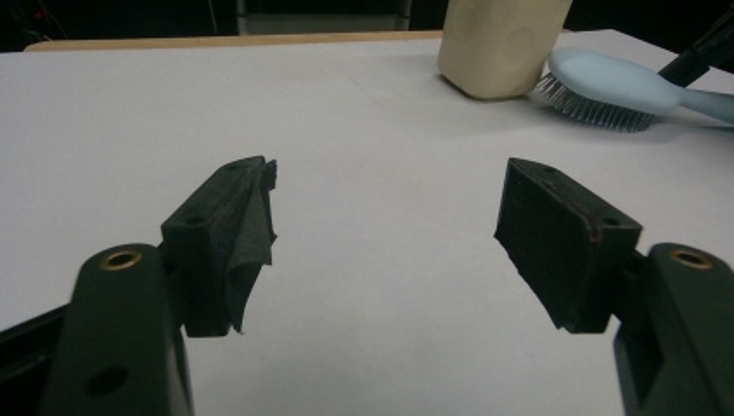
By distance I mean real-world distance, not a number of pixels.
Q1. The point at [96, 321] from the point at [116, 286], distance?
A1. 0.008m.

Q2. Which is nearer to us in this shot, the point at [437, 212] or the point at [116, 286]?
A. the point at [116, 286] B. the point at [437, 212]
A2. A

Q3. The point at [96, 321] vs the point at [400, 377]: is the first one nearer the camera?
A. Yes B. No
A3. A

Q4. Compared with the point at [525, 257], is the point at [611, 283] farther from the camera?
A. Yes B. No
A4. B

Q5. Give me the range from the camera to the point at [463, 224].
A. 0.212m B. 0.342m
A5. A

